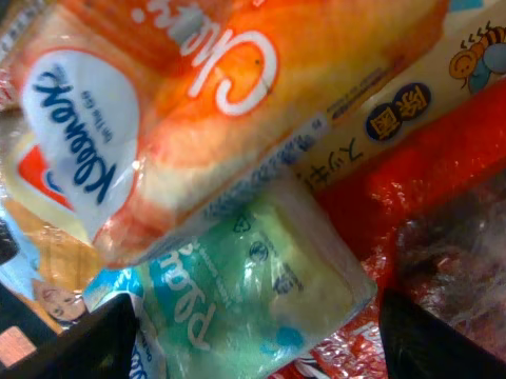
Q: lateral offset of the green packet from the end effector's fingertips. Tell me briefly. 0.002 m left to line up with the green packet.
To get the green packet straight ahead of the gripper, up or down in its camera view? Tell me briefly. The gripper should go up.
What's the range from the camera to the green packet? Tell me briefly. Somewhere near 0.075 m.
